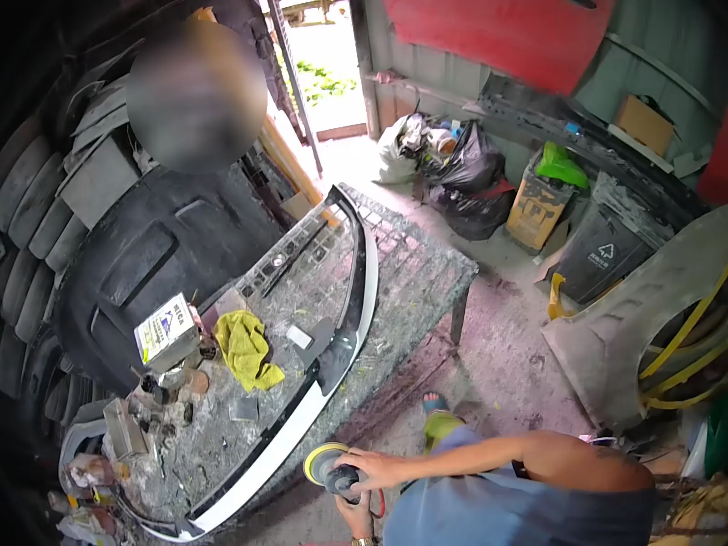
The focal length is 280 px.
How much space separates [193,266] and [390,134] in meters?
1.649

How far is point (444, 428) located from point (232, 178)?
1.517 metres

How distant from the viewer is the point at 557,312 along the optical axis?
1.359m

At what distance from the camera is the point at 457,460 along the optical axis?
1.209 feet

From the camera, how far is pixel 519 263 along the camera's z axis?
5.537ft

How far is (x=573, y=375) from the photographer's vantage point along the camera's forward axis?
44.61 inches

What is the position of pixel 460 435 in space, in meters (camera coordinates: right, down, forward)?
(0.233, 0.409, 0.581)

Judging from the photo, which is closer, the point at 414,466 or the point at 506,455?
the point at 506,455

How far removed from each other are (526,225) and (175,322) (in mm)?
1880

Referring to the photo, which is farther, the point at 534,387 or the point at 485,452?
the point at 534,387

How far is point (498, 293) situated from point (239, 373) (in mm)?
1495

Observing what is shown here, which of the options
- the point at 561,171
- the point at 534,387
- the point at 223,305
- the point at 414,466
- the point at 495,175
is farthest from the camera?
the point at 495,175

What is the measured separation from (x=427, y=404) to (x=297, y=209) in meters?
1.458

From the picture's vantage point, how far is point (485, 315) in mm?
1539

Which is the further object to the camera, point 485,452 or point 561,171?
point 561,171

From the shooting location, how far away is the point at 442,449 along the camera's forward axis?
0.584 metres

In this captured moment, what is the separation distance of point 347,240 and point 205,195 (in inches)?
39.09

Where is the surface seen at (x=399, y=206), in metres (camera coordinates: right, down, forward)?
(0.265, -0.503, 2.066)

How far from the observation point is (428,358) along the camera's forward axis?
4.828 ft

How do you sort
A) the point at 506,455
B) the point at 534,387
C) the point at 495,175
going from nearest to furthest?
the point at 506,455, the point at 534,387, the point at 495,175

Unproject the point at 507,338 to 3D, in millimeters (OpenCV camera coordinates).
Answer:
(856, 395, 1479)

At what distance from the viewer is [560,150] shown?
44.20 inches

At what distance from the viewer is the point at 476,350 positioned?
145.5cm
